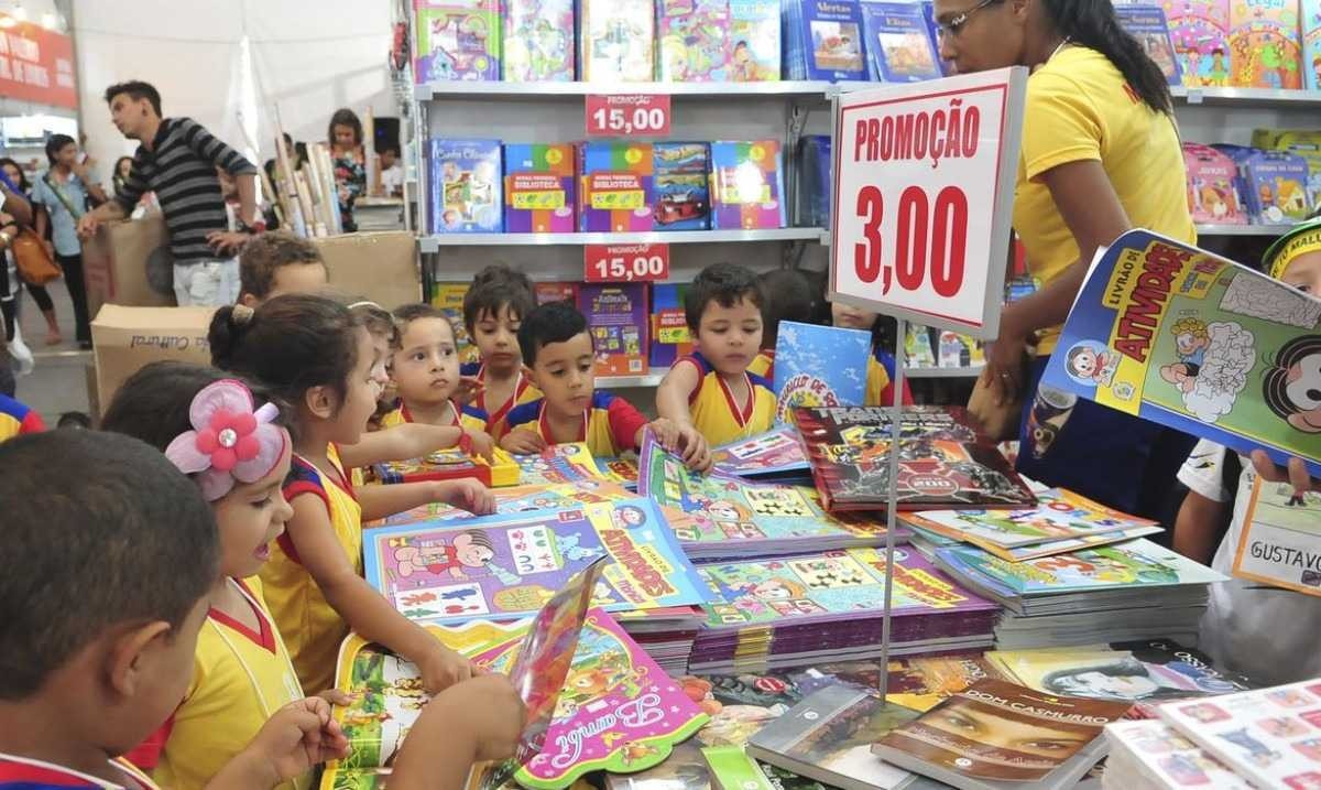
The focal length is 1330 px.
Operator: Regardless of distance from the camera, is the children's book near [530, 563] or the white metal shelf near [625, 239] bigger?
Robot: The white metal shelf.
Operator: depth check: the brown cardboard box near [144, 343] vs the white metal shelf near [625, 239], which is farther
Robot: The white metal shelf.
